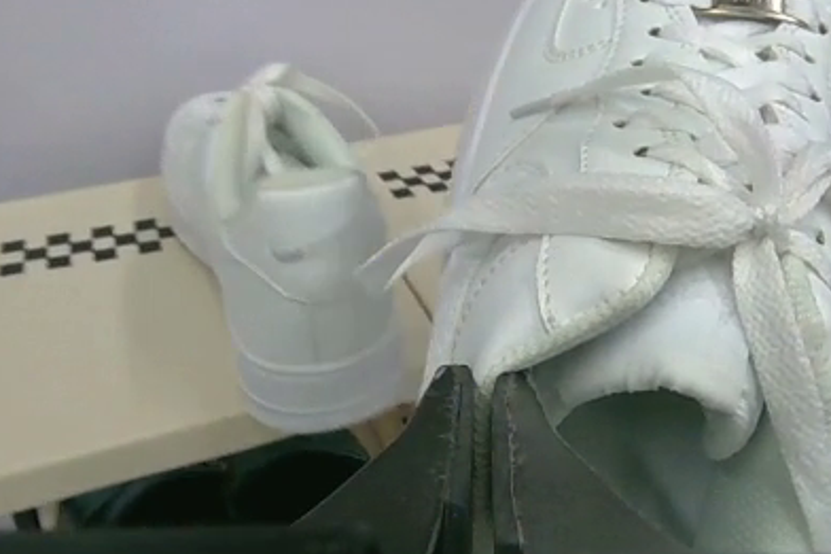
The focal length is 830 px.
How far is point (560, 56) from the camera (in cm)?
19.5
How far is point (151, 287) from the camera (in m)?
0.448
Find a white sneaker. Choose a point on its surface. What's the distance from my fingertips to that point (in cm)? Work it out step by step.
Where the fingertips would meet: at (484, 388), depth ≈ 14.9 cm
White sneaker: at (268, 194), depth ≈ 30.1 cm
Forward = object depth − fingertip depth = 30.1 − 14.9 = 15.2 cm
Right of the fingertips ≈ -7.8 cm
Down from the fingertips ≈ -5.1 cm
Distance = √(forward² + right² + down²) = √(15.2² + (-7.8)² + (-5.1)²) = 17.8 cm
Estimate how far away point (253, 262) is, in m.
0.313
